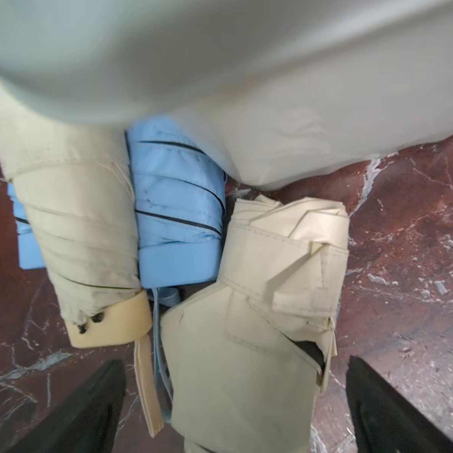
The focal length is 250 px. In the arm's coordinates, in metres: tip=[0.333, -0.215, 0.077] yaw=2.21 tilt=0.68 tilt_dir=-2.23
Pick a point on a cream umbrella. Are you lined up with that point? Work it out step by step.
Cream umbrella: at (247, 333)
Going straight down, the gripper lands at: (243, 352)
Gap right in the picture ≈ 0.002 m
Gap up in the picture ≈ 0.007 m
Picture right, in the arm's axes = (cos(yaw), sin(yaw)) = (cos(2.21), sin(2.21)) = (-0.597, 0.803)
Picture up, in the arm's axes = (-sin(yaw), cos(yaw)) = (-0.803, -0.597)
Move = gap right × picture right + gap up × picture up = 0.002 × (-0.597, 0.803) + 0.007 × (-0.803, -0.597) = (-0.007, -0.003) m
Target = tip + move = (0.333, -0.215) + (-0.007, -0.003) = (0.326, -0.218) m
Distance to move = √((-0.007)² + (-0.003)²) = 0.008 m
Lined up (within 0.02 m)? 0.008 < 0.02, so yes
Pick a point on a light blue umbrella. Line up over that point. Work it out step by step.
Light blue umbrella: at (176, 211)
Going straight down, the gripper lands at: (243, 352)
Gap right in the picture ≈ -0.040 m
Gap up in the picture ≈ 0.066 m
Picture right, in the arm's axes = (cos(yaw), sin(yaw)) = (cos(2.21), sin(2.21)) = (-0.597, 0.803)
Picture up, in the arm's axes = (-sin(yaw), cos(yaw)) = (-0.803, -0.597)
Move = gap right × picture right + gap up × picture up = -0.040 × (-0.597, 0.803) + 0.066 × (-0.803, -0.597) = (-0.029, -0.072) m
Target = tip + move = (0.333, -0.215) + (-0.029, -0.072) = (0.304, -0.287) m
Distance to move = √((-0.029)² + (-0.072)²) = 0.078 m
Lined up to begin with (within 0.02 m)? 0.078 ≥ 0.02, so no
